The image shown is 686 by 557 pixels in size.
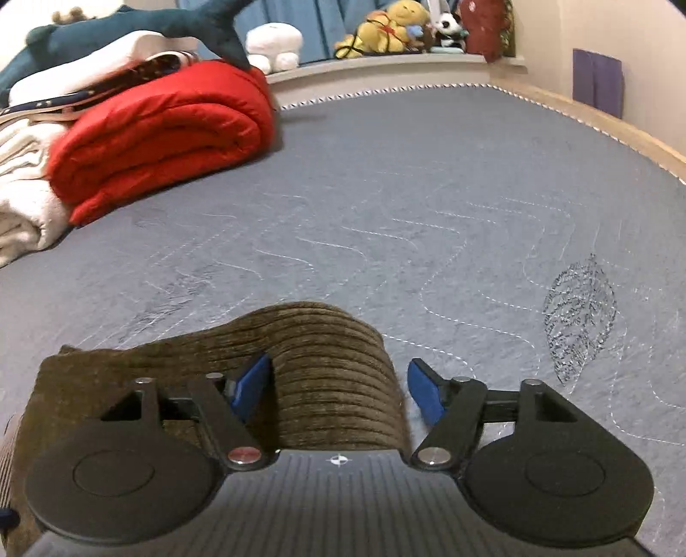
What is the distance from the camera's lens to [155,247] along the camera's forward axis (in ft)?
1.391

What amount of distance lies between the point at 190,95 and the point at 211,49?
257 mm

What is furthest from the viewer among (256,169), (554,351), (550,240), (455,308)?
(256,169)

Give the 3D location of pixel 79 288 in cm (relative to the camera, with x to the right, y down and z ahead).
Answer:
(-41.7, -0.1, 39.2)

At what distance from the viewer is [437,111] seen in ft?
2.358

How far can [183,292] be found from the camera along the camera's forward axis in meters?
0.327

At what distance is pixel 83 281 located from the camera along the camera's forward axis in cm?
40.6

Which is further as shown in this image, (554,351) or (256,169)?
(256,169)

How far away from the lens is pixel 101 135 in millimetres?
481

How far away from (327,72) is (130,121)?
75.0cm

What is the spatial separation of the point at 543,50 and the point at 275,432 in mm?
1535

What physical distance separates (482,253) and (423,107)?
0.664 m

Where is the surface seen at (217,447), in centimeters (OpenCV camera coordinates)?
(-2.6, 3.4, 6.0)

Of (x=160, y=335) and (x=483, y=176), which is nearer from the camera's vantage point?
(x=160, y=335)

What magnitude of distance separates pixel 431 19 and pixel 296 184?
1.182 metres

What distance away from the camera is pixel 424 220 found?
0.349 meters

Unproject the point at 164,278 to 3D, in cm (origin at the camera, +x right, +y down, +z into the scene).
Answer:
(-21.7, -1.3, 35.7)

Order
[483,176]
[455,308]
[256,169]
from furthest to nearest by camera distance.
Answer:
[256,169], [483,176], [455,308]

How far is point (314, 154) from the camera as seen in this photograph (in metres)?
0.577

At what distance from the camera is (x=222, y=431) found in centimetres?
6.6

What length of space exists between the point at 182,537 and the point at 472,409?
73 mm

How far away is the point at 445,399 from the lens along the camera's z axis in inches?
3.68

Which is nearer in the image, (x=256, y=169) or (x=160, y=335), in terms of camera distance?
(x=160, y=335)
